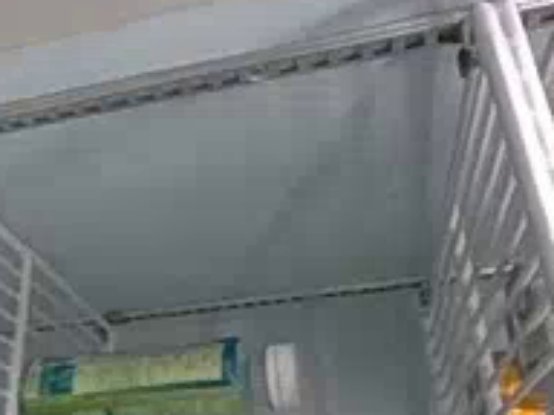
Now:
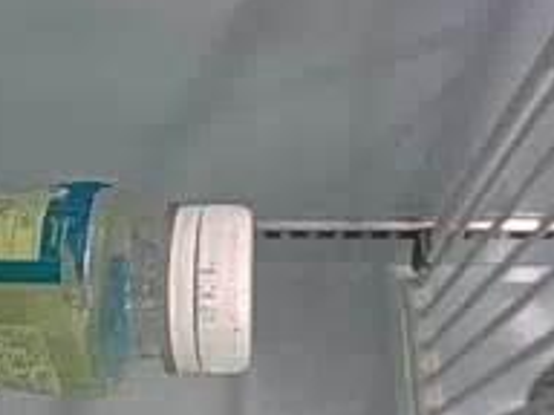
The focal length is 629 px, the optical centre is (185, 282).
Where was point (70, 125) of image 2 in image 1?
[202, 258]
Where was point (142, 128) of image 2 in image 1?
[242, 254]
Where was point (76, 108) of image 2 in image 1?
[205, 250]
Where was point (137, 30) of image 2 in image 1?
[235, 217]
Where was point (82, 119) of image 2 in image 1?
[208, 255]
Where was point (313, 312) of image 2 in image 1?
[363, 341]
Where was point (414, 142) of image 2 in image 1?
[397, 241]
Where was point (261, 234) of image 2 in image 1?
[321, 297]
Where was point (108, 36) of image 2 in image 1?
[221, 221]
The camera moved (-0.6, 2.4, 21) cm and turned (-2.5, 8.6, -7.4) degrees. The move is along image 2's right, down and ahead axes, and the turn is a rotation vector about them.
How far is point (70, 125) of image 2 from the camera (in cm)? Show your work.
In image 1: (202, 258)
Lens distortion: small
With the camera's turn undone = (202, 258) rotated by (2.5, -8.6, 7.4) degrees = (112, 226)
Disparity in y = 226 - 125 = 101 px
Pixels from centre = 226 - 282 = -56 px
Depth = (focal length * move down - pixels from centre * move ahead) / disparity = (629 * 2.4 - (-56) * 21) / 101 = (1509.6 - (-1176)) / 101 = 2685.6 / 101 = 26.6 cm
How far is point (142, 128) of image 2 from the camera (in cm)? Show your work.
In image 1: (242, 254)
Lens distortion: small
With the camera's turn undone = (242, 254) rotated by (2.5, -8.6, 7.4) degrees = (153, 228)
Disparity in y = 228 - 128 = 100 px
Pixels from centre = 228 - 282 = -54 px
Depth = (focal length * move down - pixels from centre * move ahead) / disparity = (629 * 2.4 - (-54) * 21) / 100 = (1509.6 - (-1134)) / 100 = 2643.6 / 100 = 26.4 cm
